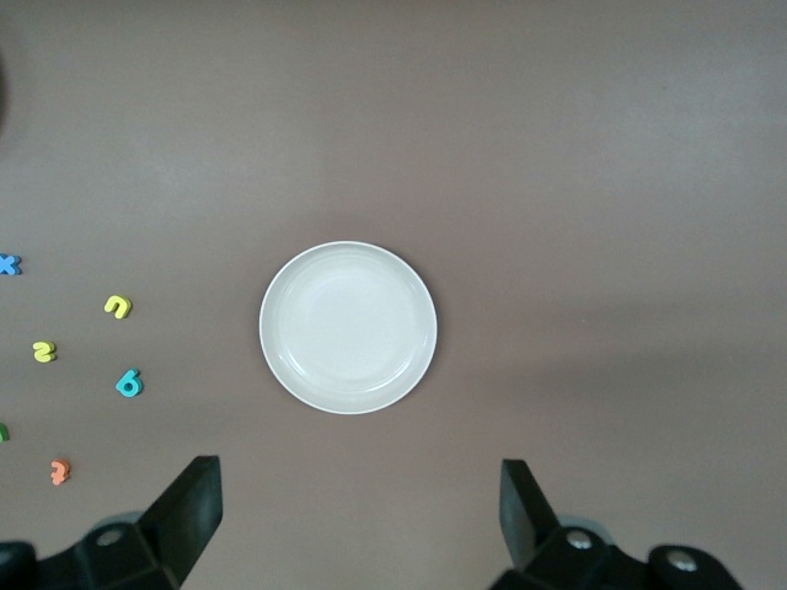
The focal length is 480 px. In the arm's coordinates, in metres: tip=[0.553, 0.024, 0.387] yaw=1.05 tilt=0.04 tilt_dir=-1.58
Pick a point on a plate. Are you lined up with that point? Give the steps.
Plate: at (348, 318)
Where the gripper would land: (394, 304)
Gap right in the image ≈ -0.053 m
Gap up in the image ≈ -0.018 m
Image right, in the arm's axes = (cos(yaw), sin(yaw)) = (cos(1.05), sin(1.05)) = (0.498, 0.867)
Image up, in the arm's axes = (-sin(yaw), cos(yaw)) = (-0.867, 0.498)
Move = gap right × image right + gap up × image up = -0.053 × (0.498, 0.867) + (-0.018) × (-0.867, 0.498) = (-0.011, -0.055) m
Goal = tip + move = (0.553, 0.024) + (-0.011, -0.055) = (0.542, -0.031) m
Length of the move = √((-0.011)² + (-0.055)²) = 0.056 m
Lined up (within 0.02 m)? 0.056 ≥ 0.02, so no
